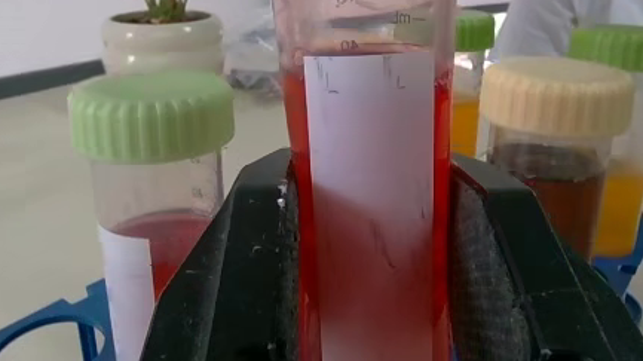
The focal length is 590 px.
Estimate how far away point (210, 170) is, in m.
0.12
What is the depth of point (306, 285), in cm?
9.1
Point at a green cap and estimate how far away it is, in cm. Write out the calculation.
Location: (167, 116)
Edge pixels: (69, 123), (232, 112)
Span in the image = sqrt((232 - 69)^2 + (123 - 112)^2) = 163 px
Physical span: about 3.4 cm
Distance from the camera = focal length * physical span / span in the image = 590 * 3.4 / 163 = 12.3 cm
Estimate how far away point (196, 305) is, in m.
0.06
